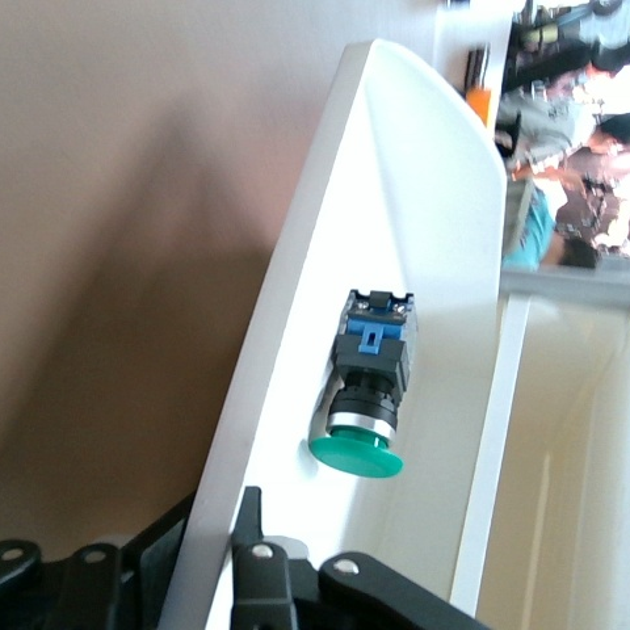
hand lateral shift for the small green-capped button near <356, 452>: 51 millimeters to the right
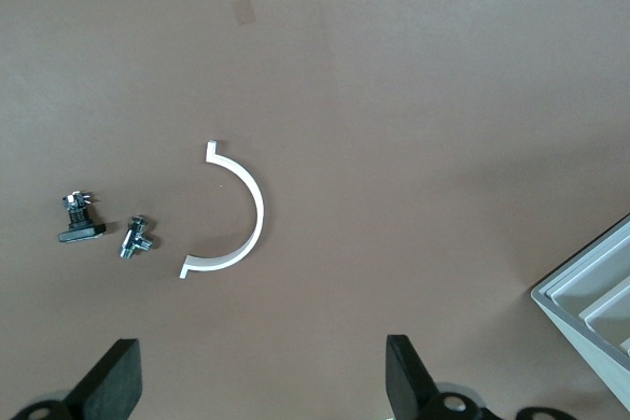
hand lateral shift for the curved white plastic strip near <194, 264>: 126 millimeters to the left
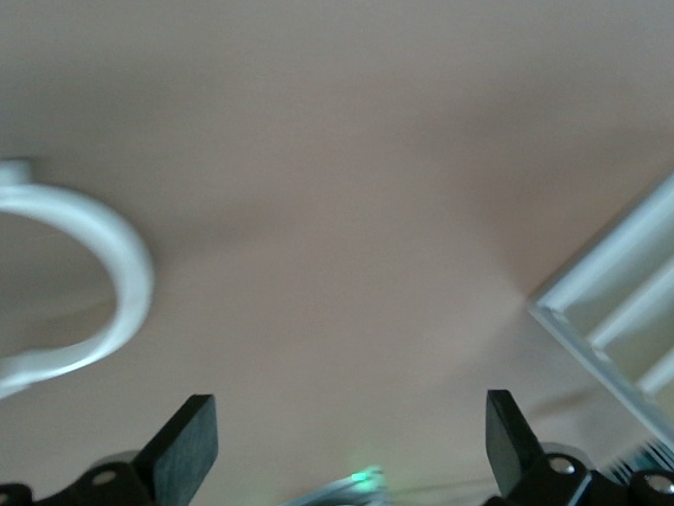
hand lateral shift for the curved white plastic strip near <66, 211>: 224 millimeters to the left
